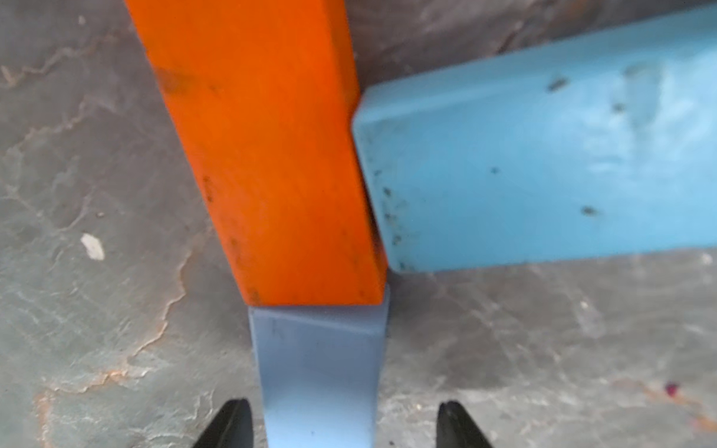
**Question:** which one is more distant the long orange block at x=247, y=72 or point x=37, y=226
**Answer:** Point x=37, y=226

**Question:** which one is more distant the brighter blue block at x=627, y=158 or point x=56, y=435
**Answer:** Point x=56, y=435

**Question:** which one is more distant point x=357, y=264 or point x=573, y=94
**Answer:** Point x=357, y=264

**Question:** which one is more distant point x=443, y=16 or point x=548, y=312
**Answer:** Point x=548, y=312

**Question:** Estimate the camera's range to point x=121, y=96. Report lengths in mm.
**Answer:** ~73 millimetres

